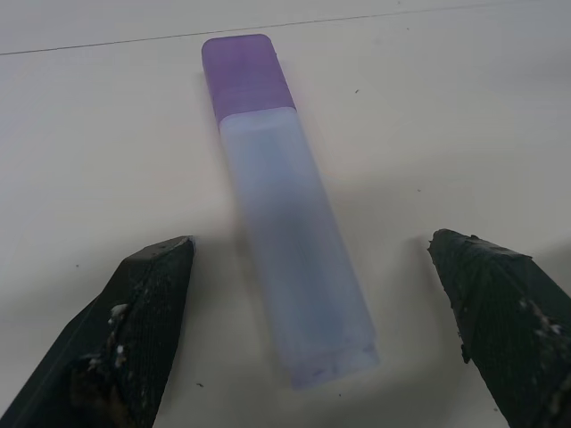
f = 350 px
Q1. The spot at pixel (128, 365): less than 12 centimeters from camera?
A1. yep

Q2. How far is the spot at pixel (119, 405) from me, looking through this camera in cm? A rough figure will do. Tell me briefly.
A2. Roughly 6 centimeters from the viewpoint.

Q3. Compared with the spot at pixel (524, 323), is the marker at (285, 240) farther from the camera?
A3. yep

